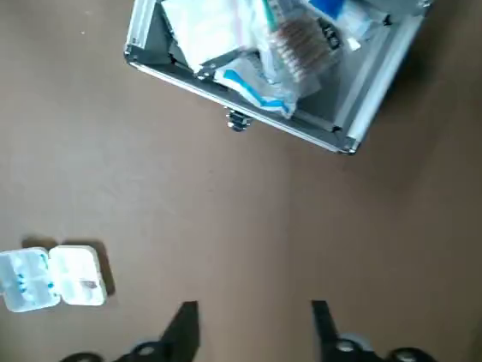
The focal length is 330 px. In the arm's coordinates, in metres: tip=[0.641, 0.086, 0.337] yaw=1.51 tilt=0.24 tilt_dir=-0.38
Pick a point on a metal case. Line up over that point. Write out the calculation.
Metal case: at (331, 118)
Going straight down, the gripper lands at: (287, 157)
Gap right in the picture ≈ 0.059 m
Gap up in the picture ≈ 0.055 m
Picture right, in the arm's axes = (cos(yaw), sin(yaw)) = (cos(1.51), sin(1.51)) = (0.061, 0.998)
Picture up, in the arm's axes = (-sin(yaw), cos(yaw)) = (-0.998, 0.061)
Move = gap right * picture right + gap up * picture up = 0.059 * (0.061, 0.998) + 0.055 * (-0.998, 0.061) = (-0.051, 0.062) m
Target = tip + move = (0.641, 0.086) + (-0.051, 0.062) = (0.590, 0.148) m
Distance to move = sqrt((-0.051)^2 + 0.062^2) = 0.080 m
Lined up already (within 0.02 m)? 0.080 >= 0.02, so no
